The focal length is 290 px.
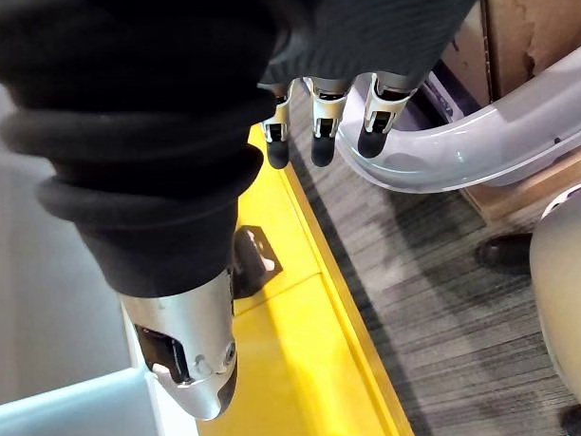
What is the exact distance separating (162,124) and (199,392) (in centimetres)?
6.9

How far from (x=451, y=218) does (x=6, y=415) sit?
107.0 cm

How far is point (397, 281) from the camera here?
0.626m

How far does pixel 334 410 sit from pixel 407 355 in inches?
8.93

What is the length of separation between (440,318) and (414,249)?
0.468ft

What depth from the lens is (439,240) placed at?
0.590 m

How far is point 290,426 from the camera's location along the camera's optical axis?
490 mm

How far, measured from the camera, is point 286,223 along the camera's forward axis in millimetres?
543

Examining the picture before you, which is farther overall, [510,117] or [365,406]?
[365,406]

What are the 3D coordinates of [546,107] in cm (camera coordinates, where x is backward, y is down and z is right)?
(-13.2, -4.8, 11.2)

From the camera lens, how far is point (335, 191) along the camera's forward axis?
73.2 centimetres

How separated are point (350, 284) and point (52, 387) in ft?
2.608

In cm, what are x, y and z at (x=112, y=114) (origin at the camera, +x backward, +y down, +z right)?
(-4.2, -1.5, -2.6)

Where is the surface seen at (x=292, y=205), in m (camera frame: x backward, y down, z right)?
(-0.542, -0.023, 0.005)

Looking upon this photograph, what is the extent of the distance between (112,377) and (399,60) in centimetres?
102.5

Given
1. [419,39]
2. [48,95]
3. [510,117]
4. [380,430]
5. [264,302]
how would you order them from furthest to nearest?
[264,302], [380,430], [510,117], [419,39], [48,95]

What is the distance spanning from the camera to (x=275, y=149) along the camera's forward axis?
0.153 metres

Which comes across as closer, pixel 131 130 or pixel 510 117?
pixel 131 130

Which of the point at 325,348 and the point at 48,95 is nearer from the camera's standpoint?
the point at 48,95

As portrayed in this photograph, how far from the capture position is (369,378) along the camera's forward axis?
434mm

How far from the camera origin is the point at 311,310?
0.494 m

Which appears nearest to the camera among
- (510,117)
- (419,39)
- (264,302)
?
(419,39)

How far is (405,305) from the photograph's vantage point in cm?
61.0
